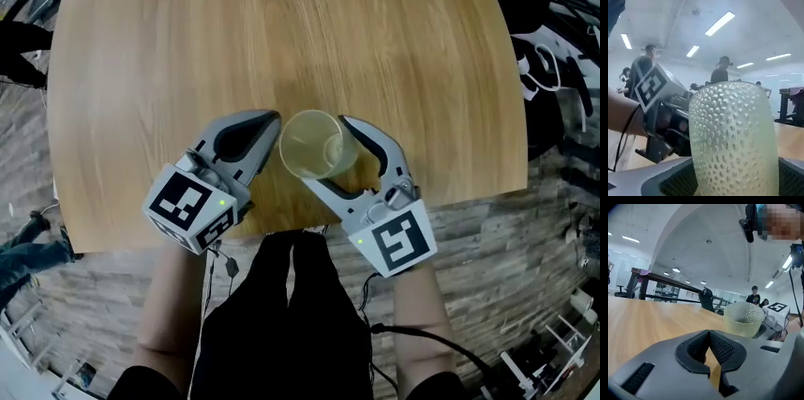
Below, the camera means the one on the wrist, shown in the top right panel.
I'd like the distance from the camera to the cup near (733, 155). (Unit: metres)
about 0.06 metres

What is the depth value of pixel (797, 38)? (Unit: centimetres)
about 287 centimetres

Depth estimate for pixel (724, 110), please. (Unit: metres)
about 0.07 metres

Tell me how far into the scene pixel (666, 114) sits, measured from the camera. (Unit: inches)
about 6 inches

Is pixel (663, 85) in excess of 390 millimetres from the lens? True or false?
false

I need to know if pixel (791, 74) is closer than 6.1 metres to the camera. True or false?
true

